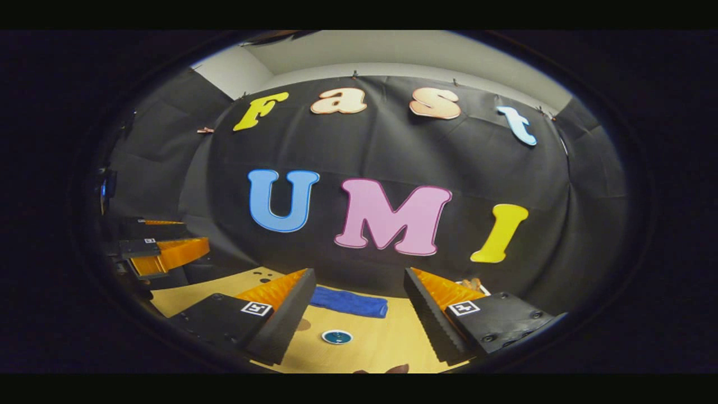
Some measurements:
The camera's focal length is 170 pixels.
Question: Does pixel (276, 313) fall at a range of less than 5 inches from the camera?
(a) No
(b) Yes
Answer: (b) Yes

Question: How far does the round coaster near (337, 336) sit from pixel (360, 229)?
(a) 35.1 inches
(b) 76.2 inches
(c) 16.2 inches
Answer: (c) 16.2 inches

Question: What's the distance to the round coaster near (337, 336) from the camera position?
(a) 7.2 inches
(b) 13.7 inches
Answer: (b) 13.7 inches

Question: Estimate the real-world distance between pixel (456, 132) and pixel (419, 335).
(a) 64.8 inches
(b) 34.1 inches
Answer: (b) 34.1 inches

